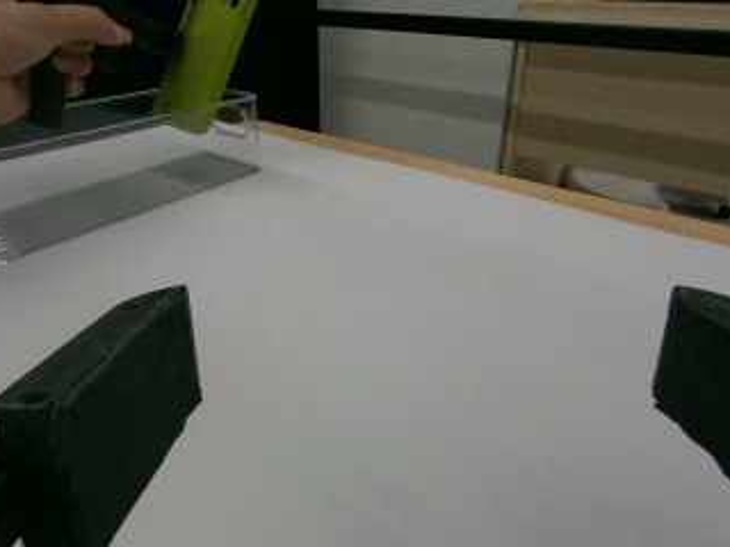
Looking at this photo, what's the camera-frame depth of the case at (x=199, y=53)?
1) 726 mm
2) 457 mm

2

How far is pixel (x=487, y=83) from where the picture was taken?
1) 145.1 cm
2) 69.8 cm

1

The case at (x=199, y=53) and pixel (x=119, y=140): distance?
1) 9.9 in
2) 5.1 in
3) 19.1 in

2

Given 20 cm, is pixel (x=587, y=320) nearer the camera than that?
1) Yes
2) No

2

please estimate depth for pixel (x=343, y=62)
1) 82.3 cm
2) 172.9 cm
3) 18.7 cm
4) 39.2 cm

2

